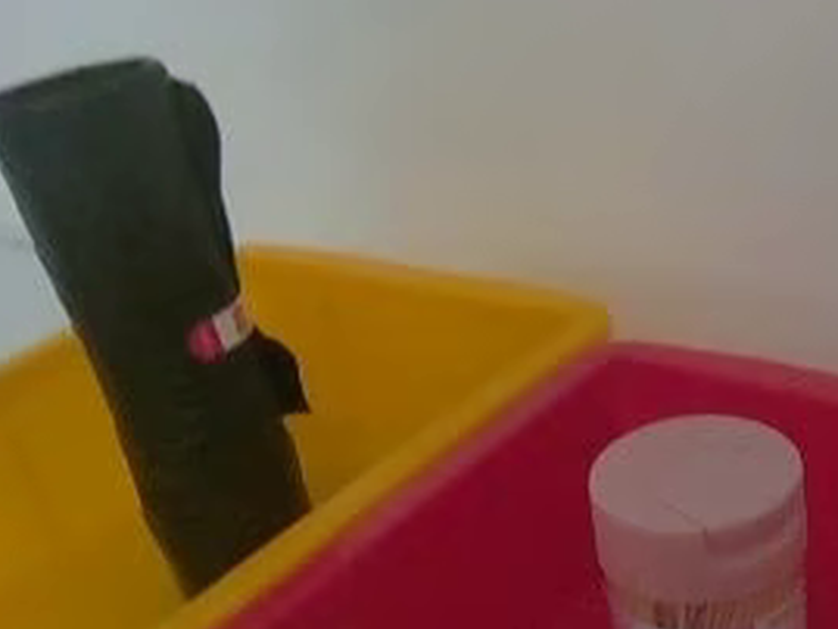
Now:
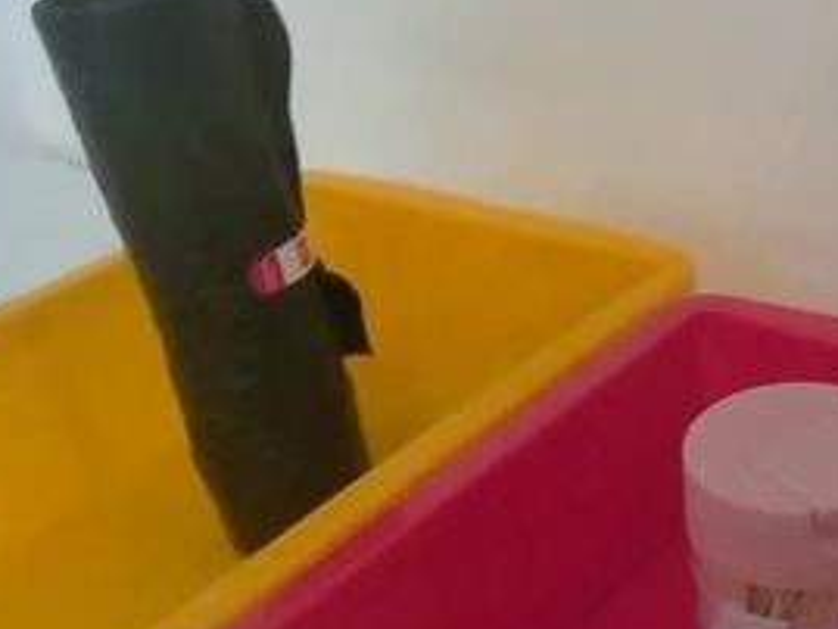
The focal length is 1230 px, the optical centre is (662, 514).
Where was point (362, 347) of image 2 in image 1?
[300, 405]
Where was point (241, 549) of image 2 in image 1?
[187, 592]
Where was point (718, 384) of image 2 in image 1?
[626, 420]
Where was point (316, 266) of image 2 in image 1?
[253, 332]
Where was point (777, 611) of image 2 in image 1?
[682, 625]
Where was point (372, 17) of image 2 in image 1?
[302, 97]
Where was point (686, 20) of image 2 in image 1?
[592, 89]
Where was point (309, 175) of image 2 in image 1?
[244, 249]
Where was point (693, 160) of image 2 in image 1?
[607, 217]
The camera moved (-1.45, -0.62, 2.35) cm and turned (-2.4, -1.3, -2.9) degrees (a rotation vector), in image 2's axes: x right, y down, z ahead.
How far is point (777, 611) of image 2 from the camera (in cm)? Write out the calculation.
In image 1: (682, 625)
Lens distortion: small
Without the rotation = (682, 625) rotated by (2.4, 1.3, 2.9) degrees = (705, 575)
Disparity in x = 705 - 777 = -72 px
Pixels from centre = 705 - 662 = 43 px
Depth = (focal length * move right - pixels from centre * move ahead) / disparity = (1230 * (-1.45) - 43 * 2.35) / (-72) = (-1783.5 - 101.05) / (-72) = -1884.55 / (-72) = 26.2 cm
